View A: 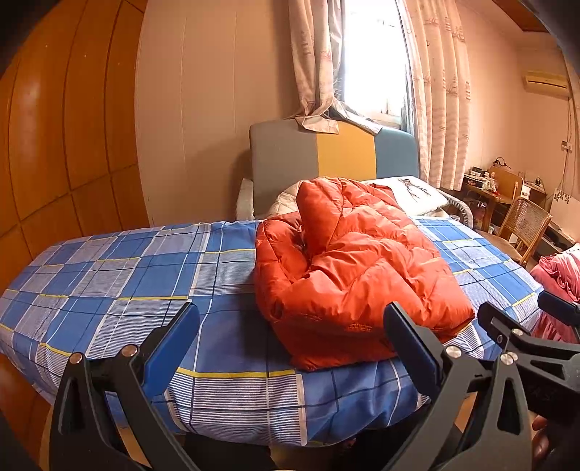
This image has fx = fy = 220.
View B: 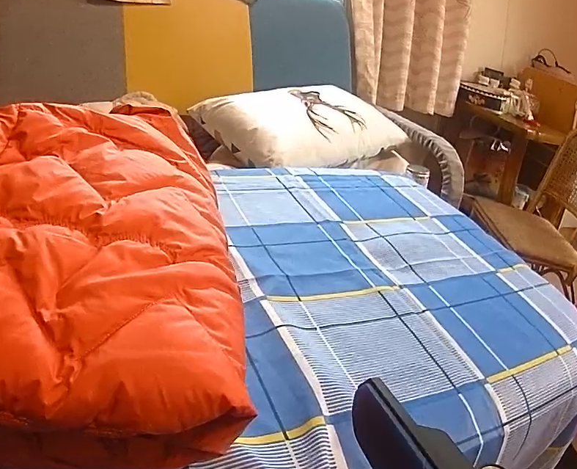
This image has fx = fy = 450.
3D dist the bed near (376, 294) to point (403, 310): 1.4 in
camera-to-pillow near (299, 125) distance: 41.1 in
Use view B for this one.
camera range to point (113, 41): 44.1 in
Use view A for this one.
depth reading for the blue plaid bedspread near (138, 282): 15.4 in
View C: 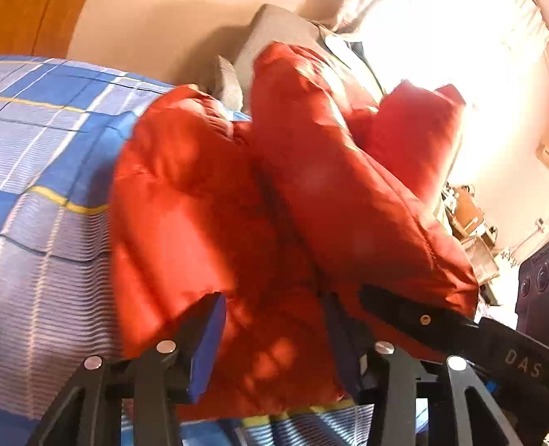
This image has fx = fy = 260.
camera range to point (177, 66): 44.3 in
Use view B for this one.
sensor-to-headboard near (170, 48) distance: 47.0 in
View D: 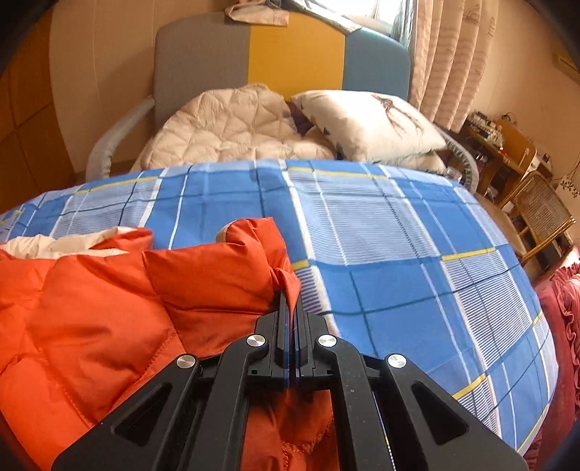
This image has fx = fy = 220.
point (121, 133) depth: 16.9 in
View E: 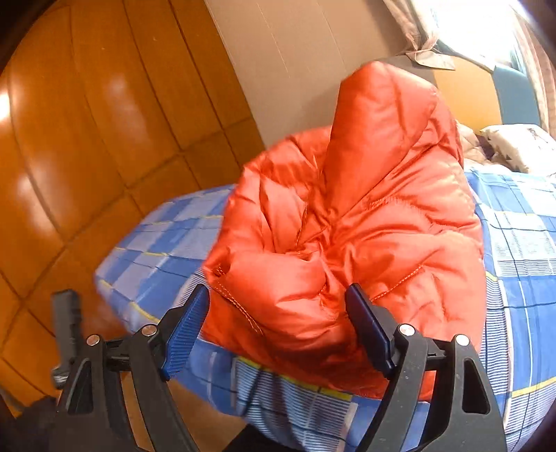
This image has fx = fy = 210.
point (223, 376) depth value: 8.4 in
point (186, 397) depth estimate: 27.3 in
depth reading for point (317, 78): 44.9 in
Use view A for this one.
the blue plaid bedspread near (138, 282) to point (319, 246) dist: 15.1 in
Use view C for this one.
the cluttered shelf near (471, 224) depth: 73.6 in
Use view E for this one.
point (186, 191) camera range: 45.0 in
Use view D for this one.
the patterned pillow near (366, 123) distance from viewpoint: 20.4 in
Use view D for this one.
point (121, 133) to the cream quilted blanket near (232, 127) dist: 13.4 in
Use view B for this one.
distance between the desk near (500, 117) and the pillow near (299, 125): 43.5 in
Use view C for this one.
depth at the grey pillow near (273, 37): 34.8 in
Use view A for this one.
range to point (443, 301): 7.9 in
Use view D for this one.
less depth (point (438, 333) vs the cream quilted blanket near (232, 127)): point (438, 333)
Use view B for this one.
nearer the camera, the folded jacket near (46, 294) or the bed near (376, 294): the folded jacket
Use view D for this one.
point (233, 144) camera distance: 22.5 in
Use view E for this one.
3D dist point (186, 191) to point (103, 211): 19.9 in
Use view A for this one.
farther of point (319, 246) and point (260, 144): point (260, 144)
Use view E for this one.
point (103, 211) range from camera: 29.4 in
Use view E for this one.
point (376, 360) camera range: 2.7 in
